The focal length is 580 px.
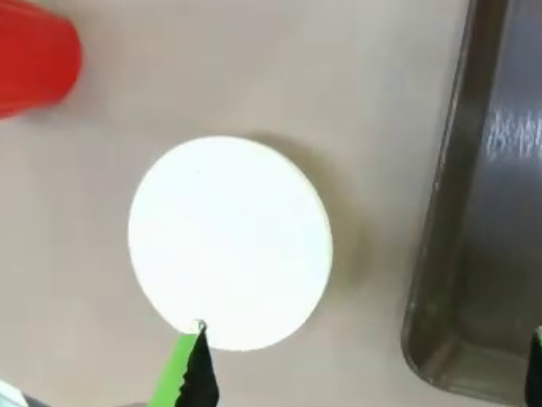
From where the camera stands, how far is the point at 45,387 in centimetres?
42.9

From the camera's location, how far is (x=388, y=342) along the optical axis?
0.32m

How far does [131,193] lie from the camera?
36.6cm

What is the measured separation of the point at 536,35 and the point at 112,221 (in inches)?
11.12

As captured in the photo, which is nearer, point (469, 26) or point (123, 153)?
point (469, 26)

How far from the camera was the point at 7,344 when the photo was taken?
1.429ft

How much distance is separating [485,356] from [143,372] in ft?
0.75

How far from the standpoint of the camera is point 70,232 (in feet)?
1.28

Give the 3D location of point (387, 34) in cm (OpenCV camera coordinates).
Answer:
(6.1, -9.1, 29.5)

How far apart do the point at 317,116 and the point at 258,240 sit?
7.8cm

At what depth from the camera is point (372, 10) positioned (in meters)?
0.29

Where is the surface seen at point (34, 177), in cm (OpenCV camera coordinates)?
(-17.2, -1.7, 39.4)

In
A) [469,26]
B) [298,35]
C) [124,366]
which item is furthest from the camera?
[124,366]

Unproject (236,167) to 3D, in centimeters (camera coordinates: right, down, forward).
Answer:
(-1.8, -1.8, 28.6)

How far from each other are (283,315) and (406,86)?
13.6cm

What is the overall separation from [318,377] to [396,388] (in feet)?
0.16

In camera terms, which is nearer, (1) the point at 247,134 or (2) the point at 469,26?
(2) the point at 469,26

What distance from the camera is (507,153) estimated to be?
11.05 inches

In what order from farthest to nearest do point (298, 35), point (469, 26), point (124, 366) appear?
point (124, 366) > point (298, 35) > point (469, 26)

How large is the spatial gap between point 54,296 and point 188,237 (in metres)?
0.16

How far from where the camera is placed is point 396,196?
30.8 centimetres

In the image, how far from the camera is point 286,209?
281 mm
